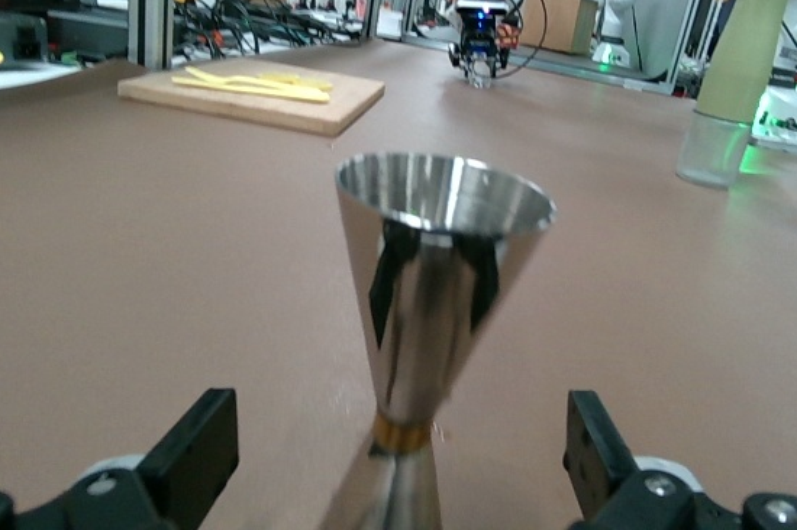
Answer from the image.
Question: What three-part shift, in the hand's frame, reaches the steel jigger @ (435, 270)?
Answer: 1.0cm to the right, 5.3cm up, 5.7cm back.

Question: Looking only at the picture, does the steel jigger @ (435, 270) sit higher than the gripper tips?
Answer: Yes.

